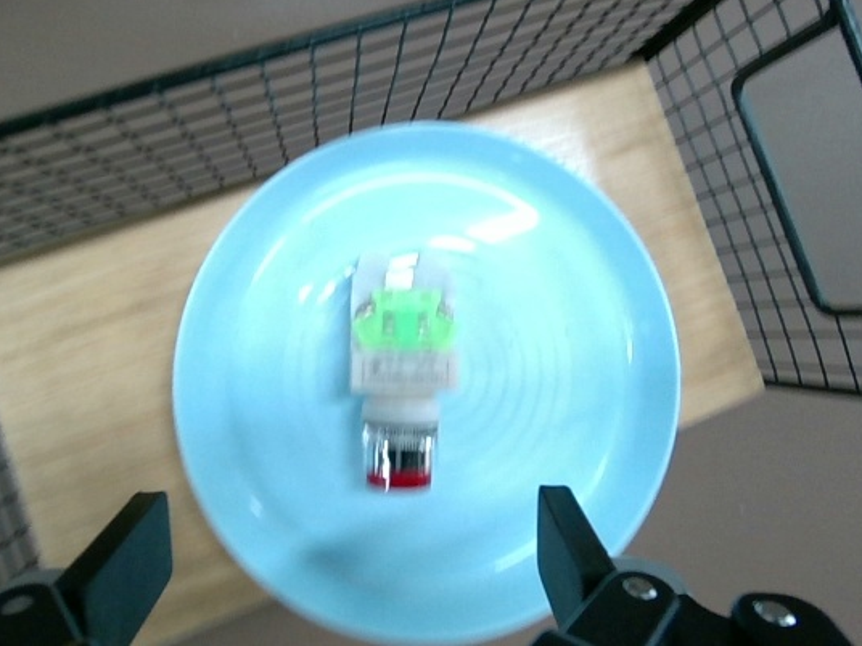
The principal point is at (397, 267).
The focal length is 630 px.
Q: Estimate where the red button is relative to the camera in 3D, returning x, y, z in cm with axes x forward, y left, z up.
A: (21.4, -0.1, -3.4)
